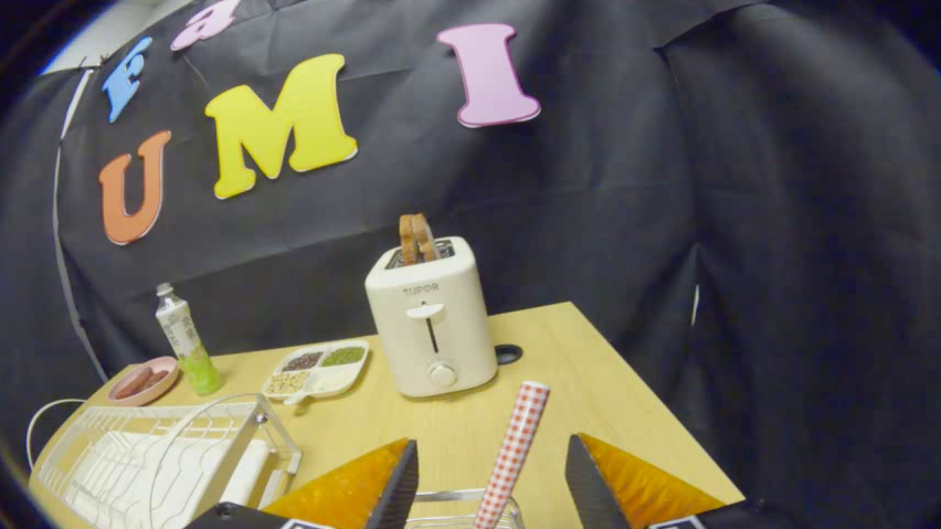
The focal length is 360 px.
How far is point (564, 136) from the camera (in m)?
0.642
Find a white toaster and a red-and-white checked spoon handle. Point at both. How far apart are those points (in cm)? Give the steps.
White toaster: pixel (423, 296), depth ≈ 36.2 cm
Red-and-white checked spoon handle: pixel (531, 398), depth ≈ 12.7 cm
Gap in the image plane ≈ 10.0 cm
Depth gap = 36.2 − 12.7 = 23.5 cm
Straight-line distance = √(gap in the image plane² + depth gap²) = √(10.0² + 23.5²) = 25.5 cm
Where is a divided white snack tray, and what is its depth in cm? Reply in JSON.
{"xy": [330, 381], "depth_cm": 45.2}
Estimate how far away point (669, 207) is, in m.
0.713
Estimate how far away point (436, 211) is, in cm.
66.5
